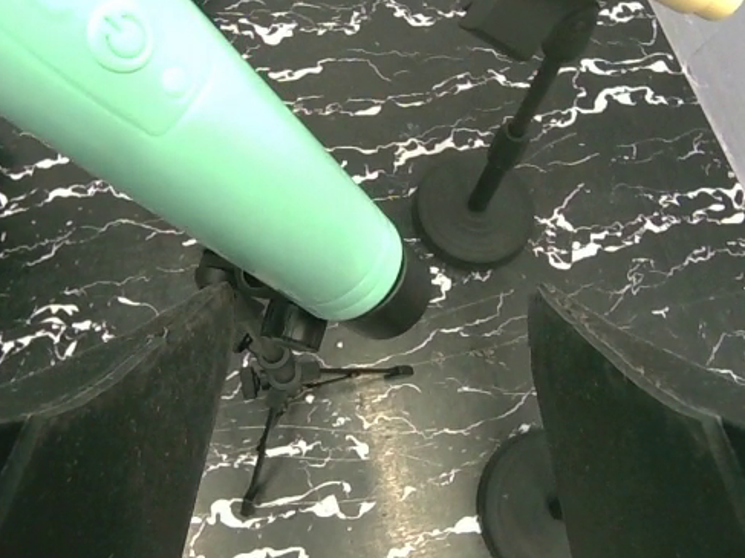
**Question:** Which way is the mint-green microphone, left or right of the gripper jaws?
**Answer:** left

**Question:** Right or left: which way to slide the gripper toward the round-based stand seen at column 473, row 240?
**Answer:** right

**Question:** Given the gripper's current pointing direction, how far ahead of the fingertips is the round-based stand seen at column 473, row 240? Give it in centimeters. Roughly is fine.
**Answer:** ~25 centimeters

